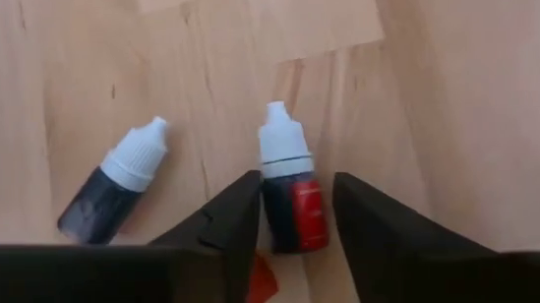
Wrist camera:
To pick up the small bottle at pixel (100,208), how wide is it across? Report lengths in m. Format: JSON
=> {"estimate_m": 0.016}
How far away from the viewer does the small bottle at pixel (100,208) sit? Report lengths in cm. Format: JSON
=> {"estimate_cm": 10.2}
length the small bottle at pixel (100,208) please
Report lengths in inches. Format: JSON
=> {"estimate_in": 1.8}
